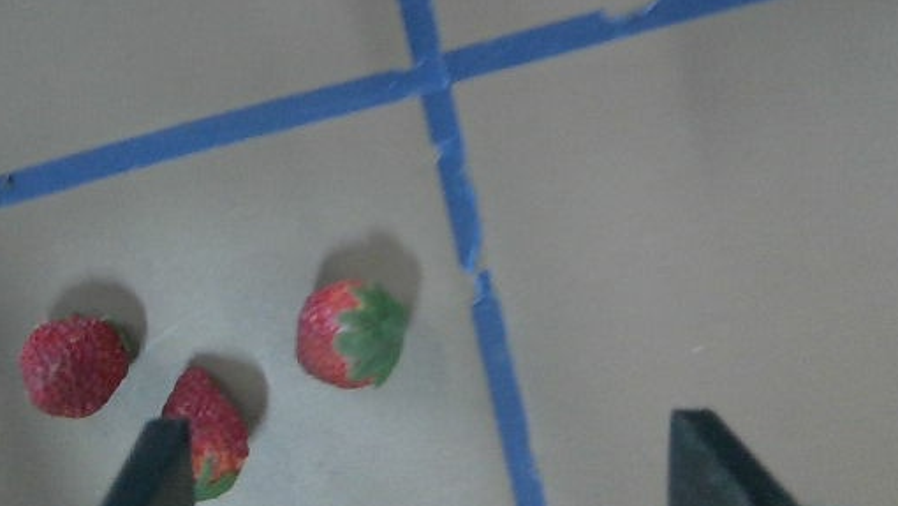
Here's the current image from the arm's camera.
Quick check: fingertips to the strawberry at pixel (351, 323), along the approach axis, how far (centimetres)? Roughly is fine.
7 centimetres
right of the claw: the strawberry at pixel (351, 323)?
no
